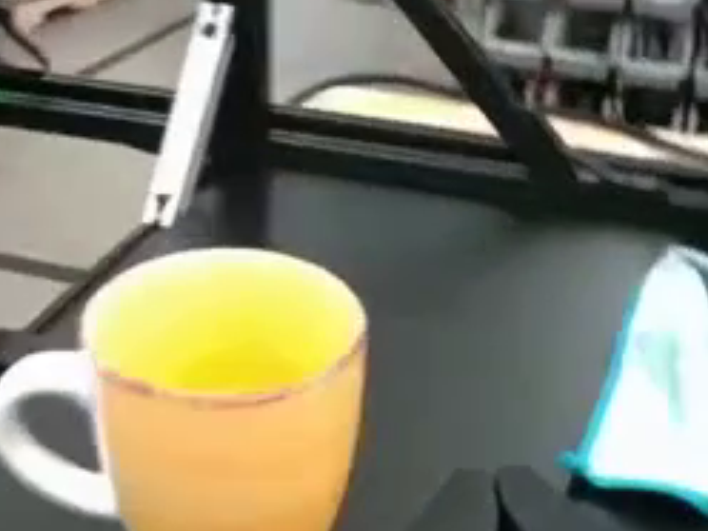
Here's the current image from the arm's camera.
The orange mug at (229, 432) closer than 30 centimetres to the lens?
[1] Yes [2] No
1
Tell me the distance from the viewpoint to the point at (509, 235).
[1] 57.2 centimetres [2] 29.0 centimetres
1
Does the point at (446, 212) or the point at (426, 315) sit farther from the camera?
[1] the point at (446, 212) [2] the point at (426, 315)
1
